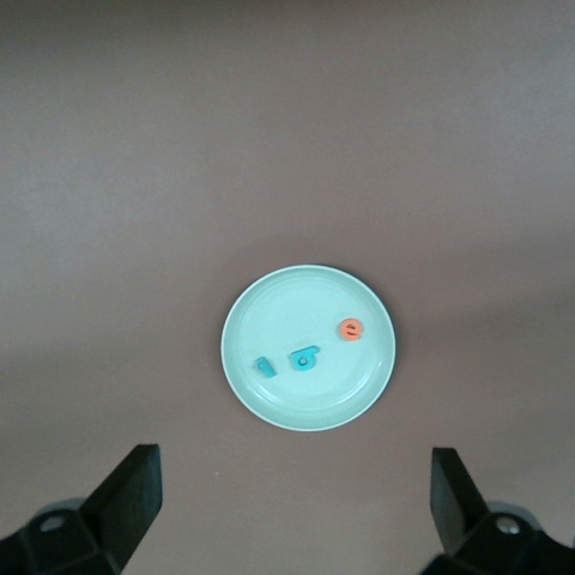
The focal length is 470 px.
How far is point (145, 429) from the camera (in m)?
0.567
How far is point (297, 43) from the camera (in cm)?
49.2
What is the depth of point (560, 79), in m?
0.505
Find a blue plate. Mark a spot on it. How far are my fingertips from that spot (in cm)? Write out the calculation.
Where the fingertips would meet: pixel (300, 458), depth ≈ 16.4 cm
Blue plate: pixel (308, 336), depth ≈ 54.6 cm
Forward = object depth − fingertip depth = 54.6 − 16.4 = 38.2 cm
Right of the fingertips ≈ -1.6 cm
Down from the fingertips ≈ -0.5 cm
Total distance = √(forward² + right² + down²) = √(38.2² + (-1.6)² + (-0.5)²) = 38.2 cm
